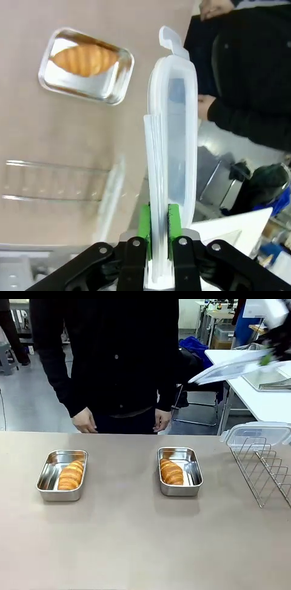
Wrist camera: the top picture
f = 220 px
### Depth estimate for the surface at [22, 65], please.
38.2 cm

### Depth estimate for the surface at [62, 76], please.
43.3 cm

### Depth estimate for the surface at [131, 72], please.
50.7 cm

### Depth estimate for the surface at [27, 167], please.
44.5 cm

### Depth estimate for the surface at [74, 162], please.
50.5 cm

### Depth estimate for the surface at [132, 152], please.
58.5 cm

